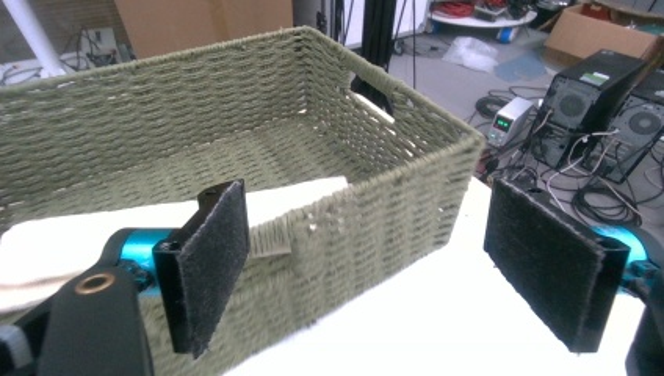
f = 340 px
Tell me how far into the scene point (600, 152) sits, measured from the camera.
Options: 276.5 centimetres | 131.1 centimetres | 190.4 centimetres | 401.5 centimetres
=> 131.1 centimetres
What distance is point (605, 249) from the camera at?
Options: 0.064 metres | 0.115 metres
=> 0.064 metres
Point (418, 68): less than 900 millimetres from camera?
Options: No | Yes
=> No
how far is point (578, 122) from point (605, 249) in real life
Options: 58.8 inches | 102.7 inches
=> 58.8 inches
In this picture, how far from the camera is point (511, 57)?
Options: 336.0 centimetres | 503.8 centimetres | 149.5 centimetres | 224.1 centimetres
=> 224.1 centimetres
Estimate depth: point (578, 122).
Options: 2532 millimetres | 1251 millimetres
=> 1251 millimetres
